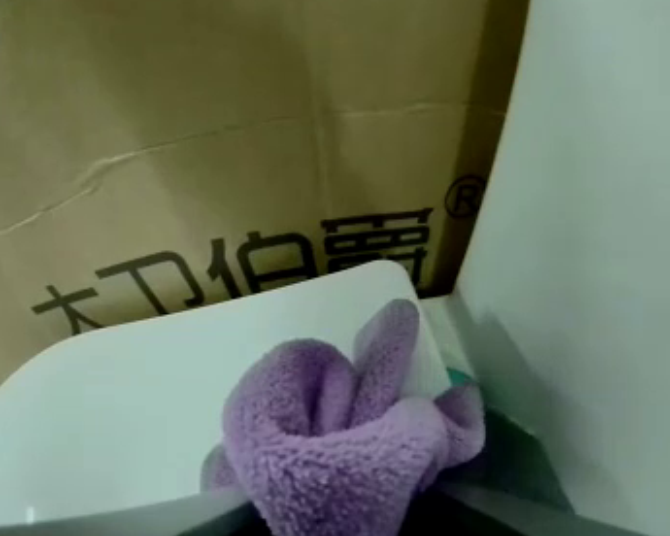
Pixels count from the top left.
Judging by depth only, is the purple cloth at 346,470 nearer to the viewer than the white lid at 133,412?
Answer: Yes
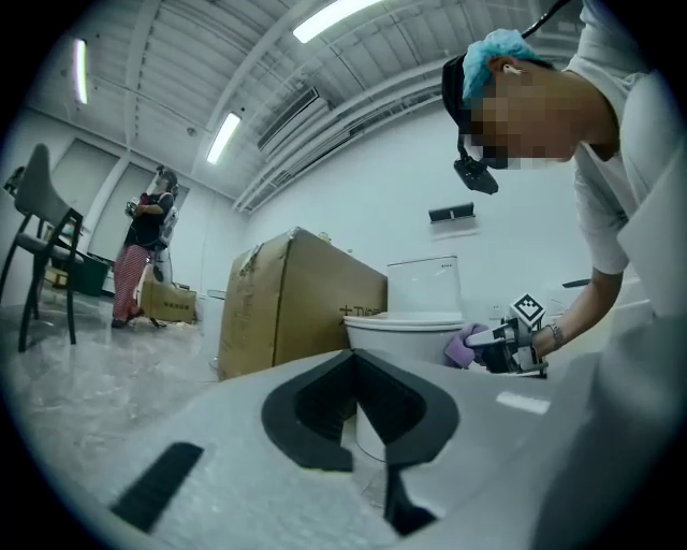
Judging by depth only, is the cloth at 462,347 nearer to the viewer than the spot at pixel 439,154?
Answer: Yes
